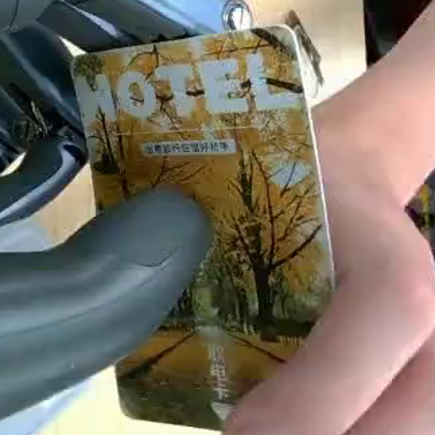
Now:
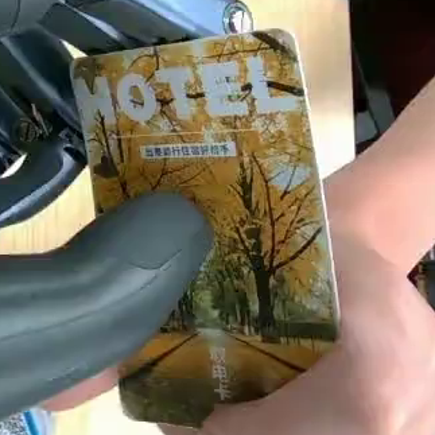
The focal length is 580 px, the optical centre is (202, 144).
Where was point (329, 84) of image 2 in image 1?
[342, 34]
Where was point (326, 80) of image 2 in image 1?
[340, 30]
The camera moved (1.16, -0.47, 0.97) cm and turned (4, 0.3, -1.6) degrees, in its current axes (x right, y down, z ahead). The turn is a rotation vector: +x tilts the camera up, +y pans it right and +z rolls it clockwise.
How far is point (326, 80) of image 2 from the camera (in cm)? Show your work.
Same point in image 1: (340, 30)
Lens distortion: small
Without the rotation = (340, 30) rotated by (-4, -0.3, 1.6) degrees = (338, 75)
Shift in x = 338 - 326 = 12 px
Pixels from centre = 338 - 202 = 136 px
Depth = (focal length · move right - pixels from centre · move ahead) / shift = (580 · 1.16 - 136 · 0.97) / 12 = (672.8 - 131.92) / 12 = 540.88 / 12 = 45.1 cm
